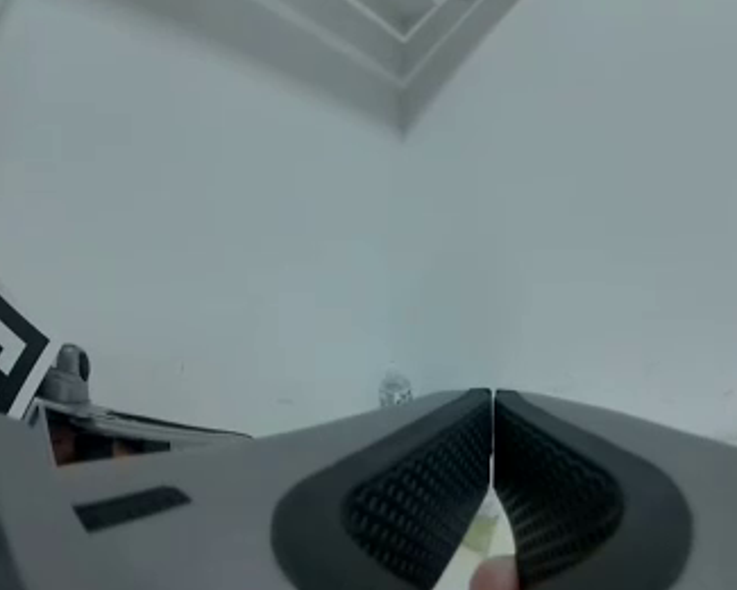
is pixel x=647, y=439 behind pixel x=212, y=409 depth-wise
no
Does pixel x=232, y=327 lie beyond 46cm of the camera?
yes
Guess how far pixel x=205, y=105 is from the lens. Answer in centimetres. Tell me briefly.
Around 57.7cm.
Judge whether pixel x=327, y=44 lies more than 40cm away from the camera.
yes
Given pixel x=708, y=230 and pixel x=536, y=57, return the one farther from the camera. Tell me briefly.
Pixel x=536, y=57.
